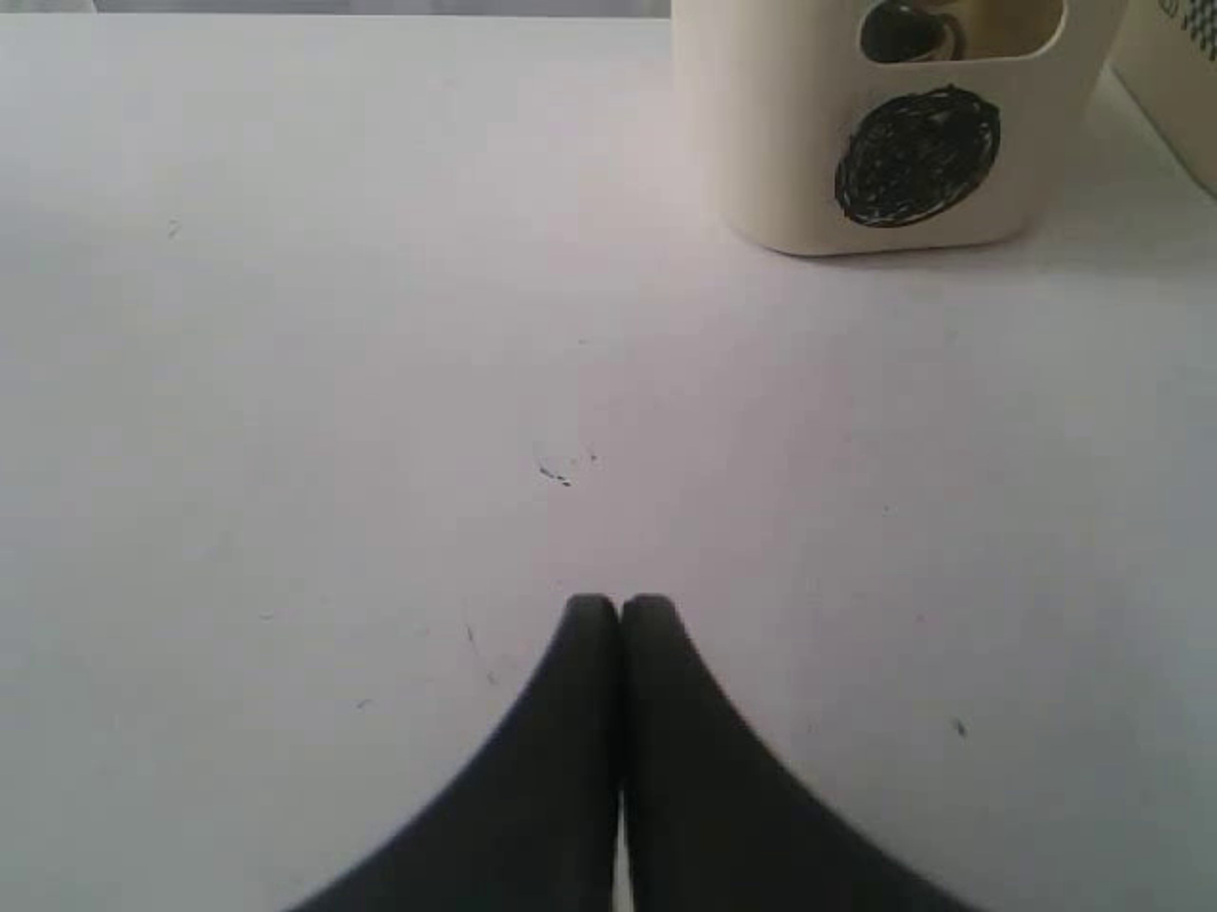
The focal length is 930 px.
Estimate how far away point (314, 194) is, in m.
0.486
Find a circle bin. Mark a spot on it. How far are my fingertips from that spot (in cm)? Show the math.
Where the fingertips would meet: at (618, 663), depth ≈ 12.0 cm
Circle bin: at (894, 135), depth ≈ 38.2 cm
Forward = object depth − fingertip depth = 38.2 − 12.0 = 26.2 cm
Right of the fingertips ≈ 11.6 cm
Down from the fingertips ≈ -14.5 cm
Straight-line distance = √(forward² + right² + down²) = √(26.2² + 11.6² + (-14.5)²) = 32.1 cm
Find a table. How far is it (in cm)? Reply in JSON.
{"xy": [286, 382], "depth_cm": 37.3}
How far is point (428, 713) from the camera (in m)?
0.265
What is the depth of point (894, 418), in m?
0.356
